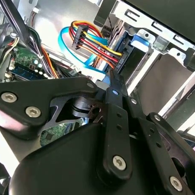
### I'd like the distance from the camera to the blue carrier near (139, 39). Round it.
about 0.15 metres

